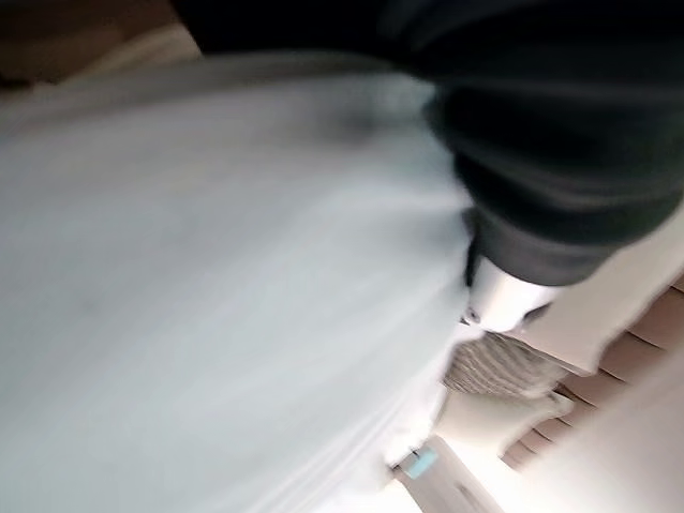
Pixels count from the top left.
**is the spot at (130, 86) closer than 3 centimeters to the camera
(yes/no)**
no

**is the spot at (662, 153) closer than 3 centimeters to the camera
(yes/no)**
no

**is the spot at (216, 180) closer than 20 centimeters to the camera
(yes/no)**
yes

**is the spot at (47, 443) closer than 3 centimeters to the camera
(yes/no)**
no

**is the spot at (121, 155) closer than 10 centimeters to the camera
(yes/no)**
yes

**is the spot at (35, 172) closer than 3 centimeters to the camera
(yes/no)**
no

